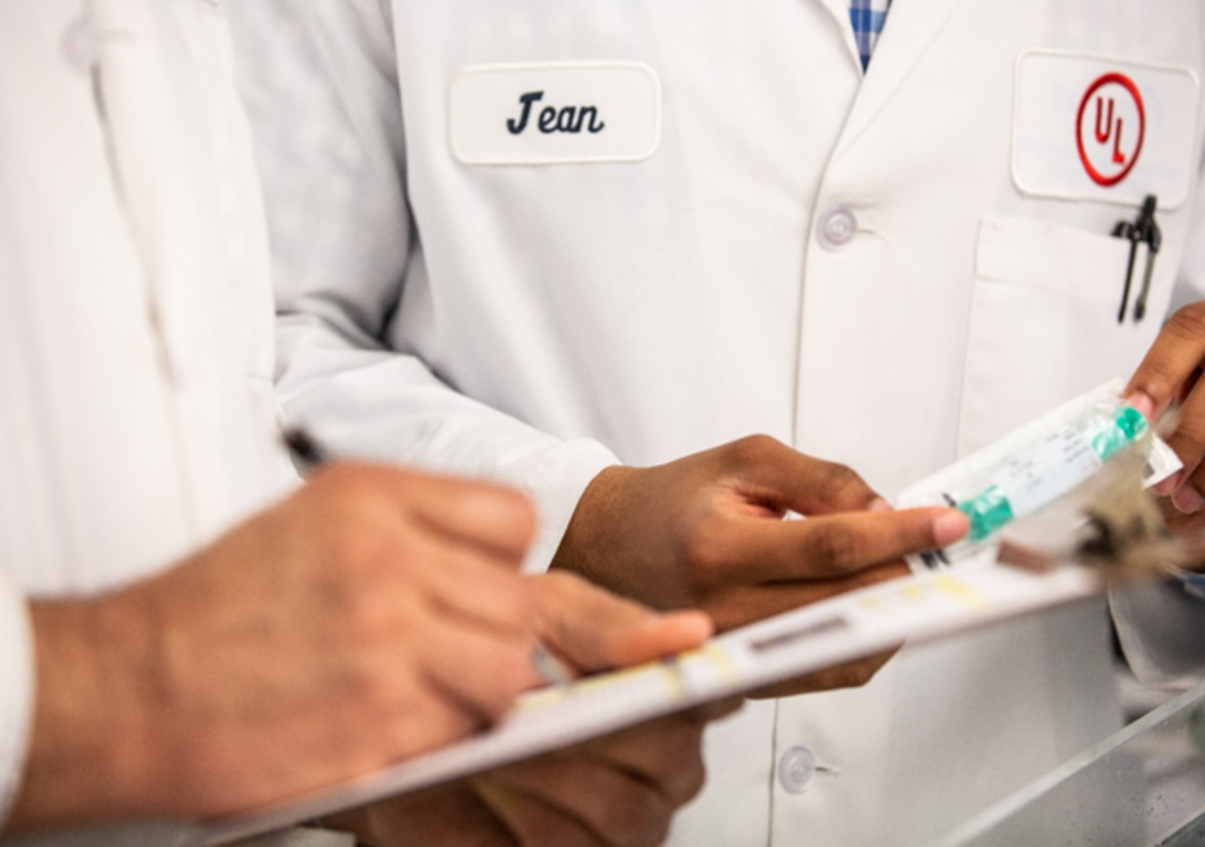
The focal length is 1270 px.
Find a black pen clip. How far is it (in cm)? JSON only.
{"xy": [1153, 247], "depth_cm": 64.3}
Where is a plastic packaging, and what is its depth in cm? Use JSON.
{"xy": [1038, 469], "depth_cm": 45.3}
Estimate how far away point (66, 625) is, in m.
0.331
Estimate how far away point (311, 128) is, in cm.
61.5
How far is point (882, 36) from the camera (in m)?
0.592
